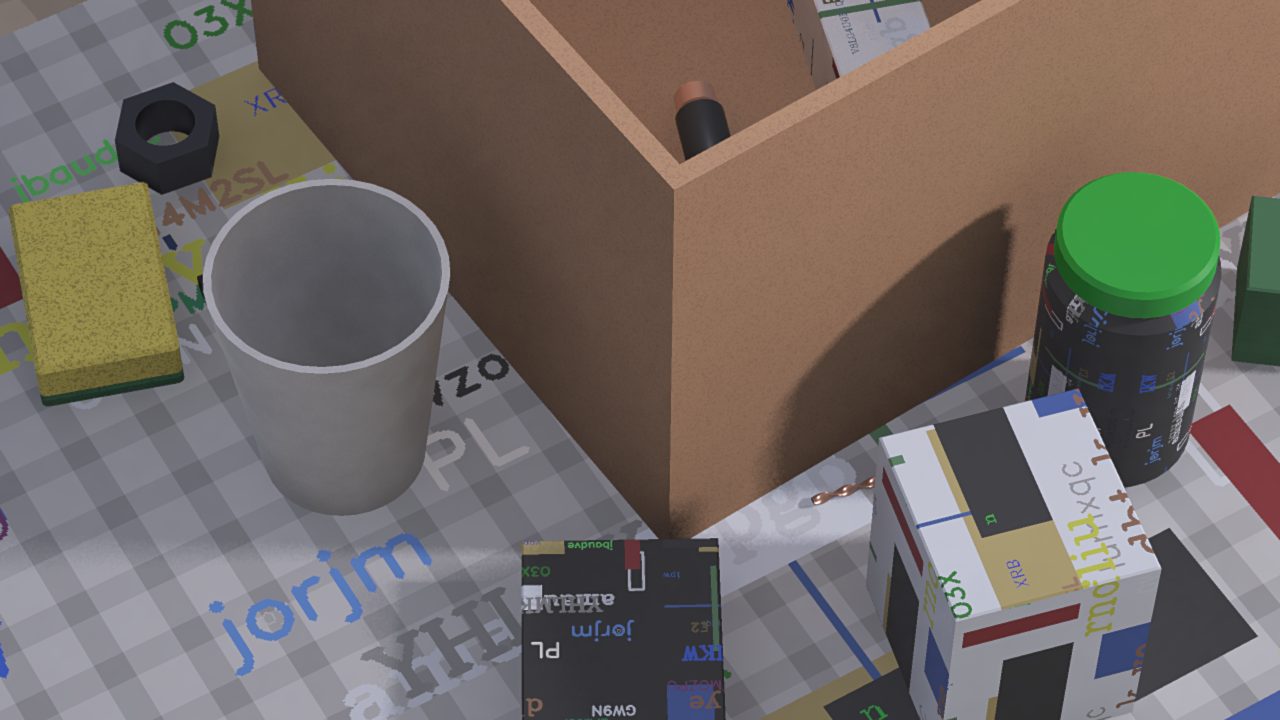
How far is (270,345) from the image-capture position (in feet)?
4.840

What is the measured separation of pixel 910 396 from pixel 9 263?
371 mm

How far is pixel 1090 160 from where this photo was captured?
1456 millimetres

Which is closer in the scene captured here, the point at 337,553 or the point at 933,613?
the point at 933,613

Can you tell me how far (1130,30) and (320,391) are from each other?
326mm

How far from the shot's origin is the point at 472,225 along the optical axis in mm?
1481

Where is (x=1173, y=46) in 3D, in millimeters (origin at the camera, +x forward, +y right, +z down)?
(1434, 201, -118)

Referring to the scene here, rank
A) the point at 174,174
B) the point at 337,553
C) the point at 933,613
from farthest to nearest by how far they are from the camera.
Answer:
the point at 174,174 > the point at 337,553 > the point at 933,613

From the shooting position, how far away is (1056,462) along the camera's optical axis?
137.3 centimetres

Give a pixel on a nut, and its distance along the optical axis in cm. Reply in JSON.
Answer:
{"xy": [161, 118], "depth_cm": 158.6}

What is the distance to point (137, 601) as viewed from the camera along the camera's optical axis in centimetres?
145.4

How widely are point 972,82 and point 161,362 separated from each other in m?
0.352

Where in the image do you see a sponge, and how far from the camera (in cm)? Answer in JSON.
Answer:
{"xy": [95, 294], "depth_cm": 151.1}

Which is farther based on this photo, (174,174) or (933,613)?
(174,174)

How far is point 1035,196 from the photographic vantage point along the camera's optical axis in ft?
4.755

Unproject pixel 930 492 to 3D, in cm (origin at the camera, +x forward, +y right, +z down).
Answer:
(136.5, 10.4, 4.7)

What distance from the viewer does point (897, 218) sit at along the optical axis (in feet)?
4.584

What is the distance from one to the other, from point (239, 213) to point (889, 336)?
251 millimetres

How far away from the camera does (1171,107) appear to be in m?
1.466
